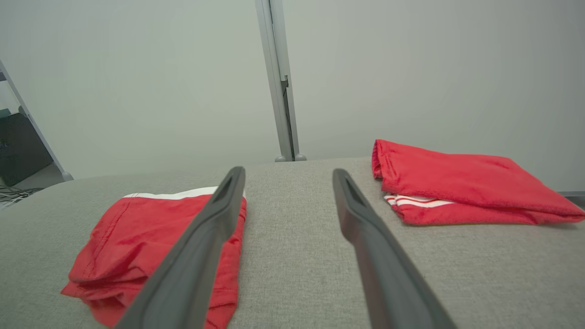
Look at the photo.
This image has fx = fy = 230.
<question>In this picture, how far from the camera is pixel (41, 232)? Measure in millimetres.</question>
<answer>339 mm.</answer>
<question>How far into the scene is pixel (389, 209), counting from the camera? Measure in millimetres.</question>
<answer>287 mm.</answer>
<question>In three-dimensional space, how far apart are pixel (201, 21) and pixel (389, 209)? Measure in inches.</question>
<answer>26.4 in.</answer>
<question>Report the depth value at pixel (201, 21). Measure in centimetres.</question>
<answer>61.6 cm.</answer>
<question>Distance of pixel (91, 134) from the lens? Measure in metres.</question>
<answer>0.848 m.</answer>
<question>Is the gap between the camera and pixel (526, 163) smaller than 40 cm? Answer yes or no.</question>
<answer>No.</answer>
